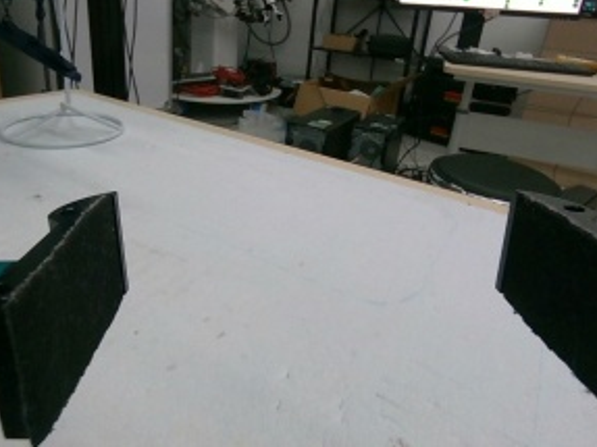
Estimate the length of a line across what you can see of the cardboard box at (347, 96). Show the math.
Physical span ~ 61.7 cm
Edges: (298, 95), (400, 98)
Span in pixels = sqrt((400 - 298)**2 + (98 - 95)**2) = 102 px
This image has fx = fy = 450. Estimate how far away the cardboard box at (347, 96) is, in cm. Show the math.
Depth = focal length * physical span / span in pixels = 450 * 61.7 / 102 = 272.2 cm
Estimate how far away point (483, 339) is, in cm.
25.2
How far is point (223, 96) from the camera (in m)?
3.016
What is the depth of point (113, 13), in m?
1.323
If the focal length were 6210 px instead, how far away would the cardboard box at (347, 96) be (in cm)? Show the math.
Depth = focal length * physical span / span in pixels = 6210 * 61.7 / 102 = 3756.4 cm
